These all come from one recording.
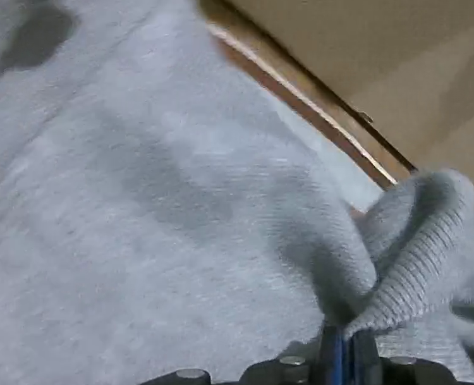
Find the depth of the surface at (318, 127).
0.294 m

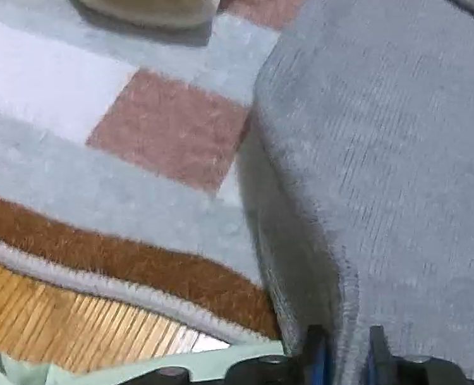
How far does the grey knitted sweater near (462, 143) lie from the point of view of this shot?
0.249 m

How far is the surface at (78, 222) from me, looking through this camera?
0.213 m

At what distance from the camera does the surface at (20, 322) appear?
0.190 m

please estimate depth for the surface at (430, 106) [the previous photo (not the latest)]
0.292 m

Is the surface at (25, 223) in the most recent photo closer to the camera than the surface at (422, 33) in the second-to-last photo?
Yes

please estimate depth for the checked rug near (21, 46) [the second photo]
0.263 m

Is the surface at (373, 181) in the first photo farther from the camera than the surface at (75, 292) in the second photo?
Yes

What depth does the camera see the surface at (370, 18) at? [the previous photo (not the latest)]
0.265 m

